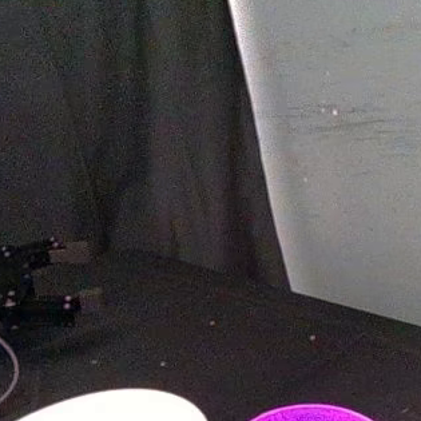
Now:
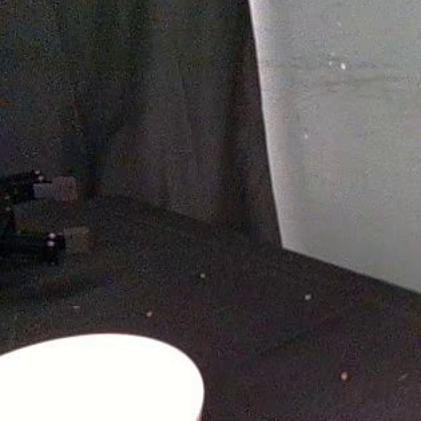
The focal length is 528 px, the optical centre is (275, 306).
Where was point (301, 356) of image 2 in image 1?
[308, 396]
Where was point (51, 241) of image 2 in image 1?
[67, 303]
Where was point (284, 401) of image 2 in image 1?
out of view
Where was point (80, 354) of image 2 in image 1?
[98, 410]
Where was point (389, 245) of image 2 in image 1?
[394, 278]
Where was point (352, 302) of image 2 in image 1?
[354, 340]
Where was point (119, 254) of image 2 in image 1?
[133, 308]
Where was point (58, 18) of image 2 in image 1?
[65, 91]
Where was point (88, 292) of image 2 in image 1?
[105, 346]
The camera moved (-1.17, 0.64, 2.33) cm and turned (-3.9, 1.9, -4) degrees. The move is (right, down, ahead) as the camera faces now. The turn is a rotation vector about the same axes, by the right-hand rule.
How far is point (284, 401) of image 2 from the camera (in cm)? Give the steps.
Match in image 1: out of view, so can't triangulate
Depth: about 37.0 cm
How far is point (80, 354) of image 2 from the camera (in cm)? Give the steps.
Match in image 1: (98, 410)
Lens distortion: small
With the camera's turn undone = (98, 410) rotated by (3.9, -1.9, 4) degrees = (75, 361)
Parallax in y = 361 - 354 = 7 px, too small to triangulate
Depth: about 28.6 cm
